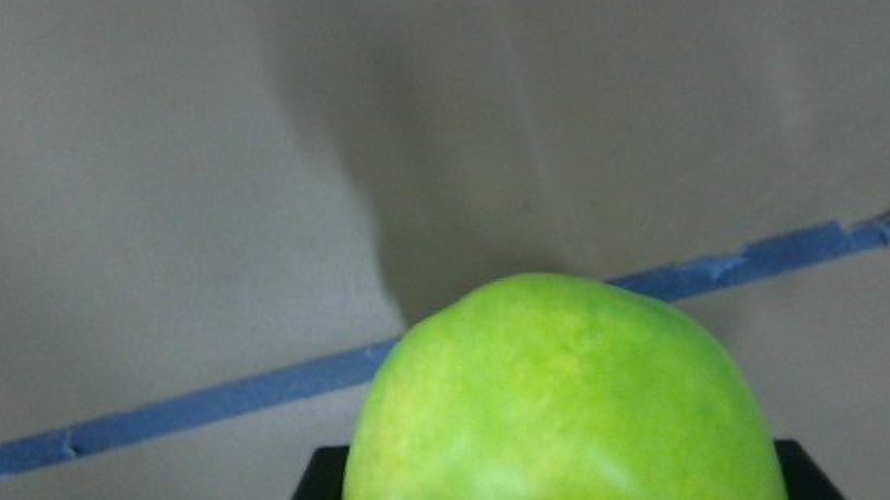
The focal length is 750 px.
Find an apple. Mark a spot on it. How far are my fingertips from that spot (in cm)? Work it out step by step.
Where the fingertips would meet: pixel (552, 468), depth: about 16.0 cm
Apple: pixel (560, 432), depth: about 12.1 cm
Forward = object depth - fingertip depth = 12.1 - 16.0 = -3.9 cm
Right of the fingertips: about -0.2 cm
Down from the fingertips: about -2.0 cm
Distance = sqrt(forward^2 + right^2 + down^2) = sqrt((-3.9)^2 + (-0.2)^2 + (-2.0)^2) = 4.4 cm
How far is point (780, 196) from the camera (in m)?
0.161
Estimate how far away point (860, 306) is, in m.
0.173
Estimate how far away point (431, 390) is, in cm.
13.0
